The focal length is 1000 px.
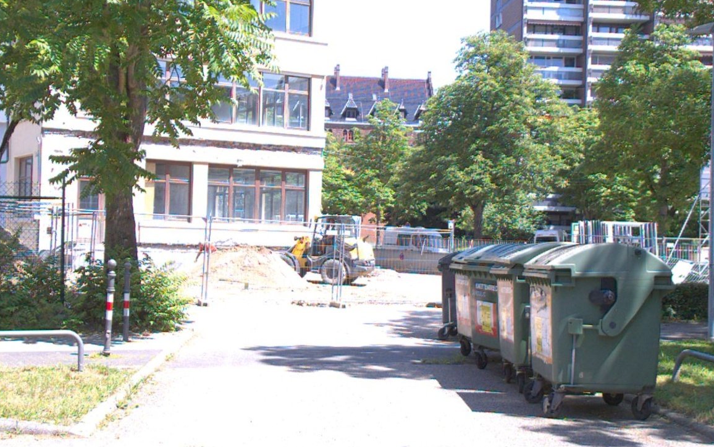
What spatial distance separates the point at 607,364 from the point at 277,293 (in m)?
20.6

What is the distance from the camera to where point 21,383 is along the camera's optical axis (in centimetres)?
893

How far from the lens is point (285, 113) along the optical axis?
151 feet

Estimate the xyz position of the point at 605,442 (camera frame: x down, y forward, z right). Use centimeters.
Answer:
(154, 749, 183)

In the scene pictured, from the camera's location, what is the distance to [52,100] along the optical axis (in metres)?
15.9

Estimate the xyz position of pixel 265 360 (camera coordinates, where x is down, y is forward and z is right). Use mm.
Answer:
(1600, 12208, -1128)

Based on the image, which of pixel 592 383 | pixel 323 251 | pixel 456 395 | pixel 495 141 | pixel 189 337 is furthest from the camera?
pixel 495 141

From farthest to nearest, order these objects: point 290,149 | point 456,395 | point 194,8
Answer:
point 290,149 > point 194,8 > point 456,395

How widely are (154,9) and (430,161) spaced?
43294 mm

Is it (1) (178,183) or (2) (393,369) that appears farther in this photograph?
(1) (178,183)

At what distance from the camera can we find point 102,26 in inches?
497

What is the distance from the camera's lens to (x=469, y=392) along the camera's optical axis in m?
9.98

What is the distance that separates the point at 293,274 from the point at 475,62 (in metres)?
25.4

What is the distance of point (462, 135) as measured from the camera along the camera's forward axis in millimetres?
57566

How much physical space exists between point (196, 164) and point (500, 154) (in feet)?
63.5

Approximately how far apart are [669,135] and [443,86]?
122 ft

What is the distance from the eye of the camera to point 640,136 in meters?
19.3

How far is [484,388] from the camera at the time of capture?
34.2 feet

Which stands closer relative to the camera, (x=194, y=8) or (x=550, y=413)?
(x=550, y=413)

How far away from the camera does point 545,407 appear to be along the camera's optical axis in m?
8.97

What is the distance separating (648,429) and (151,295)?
884cm

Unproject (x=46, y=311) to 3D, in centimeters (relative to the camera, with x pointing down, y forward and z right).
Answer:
(118, 1376, -435)

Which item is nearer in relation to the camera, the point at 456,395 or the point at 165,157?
the point at 456,395
